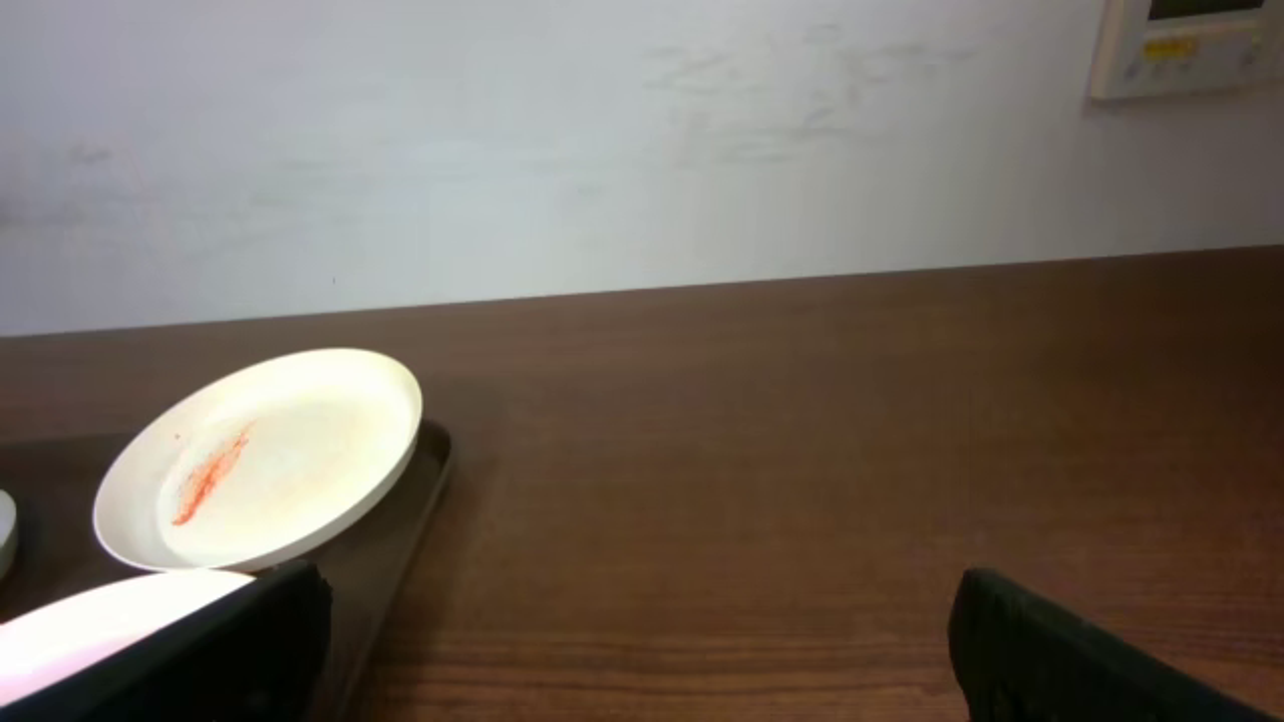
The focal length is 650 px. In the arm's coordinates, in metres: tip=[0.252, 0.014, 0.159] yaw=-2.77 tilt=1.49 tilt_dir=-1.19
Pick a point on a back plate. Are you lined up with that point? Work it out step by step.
Back plate: at (263, 460)
Going straight down, the gripper lands: below the picture
Offset right in the picture ~ -0.258 m
Offset up in the picture ~ 0.265 m
Picture right, in the arm's axes = (cos(yaw), sin(yaw)) = (cos(-2.77), sin(-2.77)) = (-0.932, -0.363)
Picture up, in the arm's axes = (-sin(yaw), cos(yaw)) = (0.363, -0.932)
Move = offset right * picture right + offset up * picture up = -0.258 * (-0.932, -0.363) + 0.265 * (0.363, -0.932) = (0.337, -0.153) m
New position = tip + move = (0.252, 0.014) + (0.337, -0.153) = (0.589, -0.139) m
Distance to move = sqrt(0.337**2 + (-0.153)**2) = 0.370 m
Lined up (within 0.02 m)? 0.370 >= 0.02, so no
